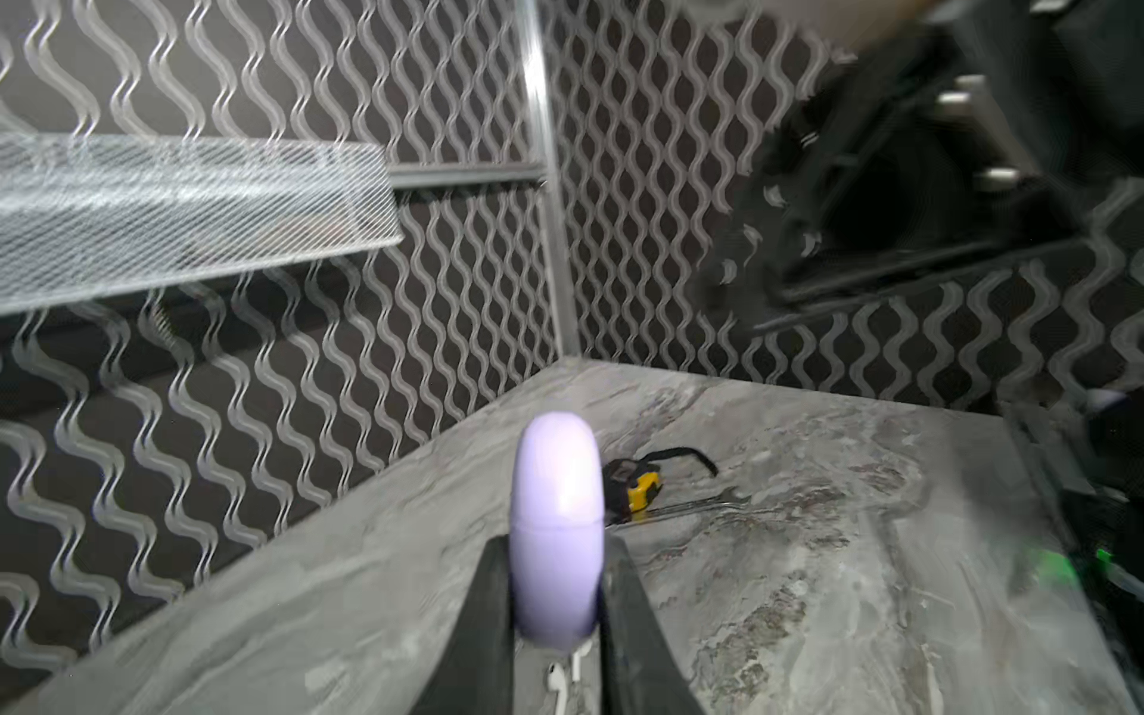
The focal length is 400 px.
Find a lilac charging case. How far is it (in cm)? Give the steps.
Pixel: (557, 487)
Edges: (510, 531), (603, 531)
Span in the image = 603 − 510 = 93 px
Real span ≈ 1.9 cm
Distance from the camera = focal length × real span / span in the image = 400 × 1.9 / 93 = 8.2 cm
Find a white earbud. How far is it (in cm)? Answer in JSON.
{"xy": [557, 683], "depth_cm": 29.6}
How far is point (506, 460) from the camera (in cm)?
58.3
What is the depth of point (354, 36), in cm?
57.9
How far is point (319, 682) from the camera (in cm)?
32.4
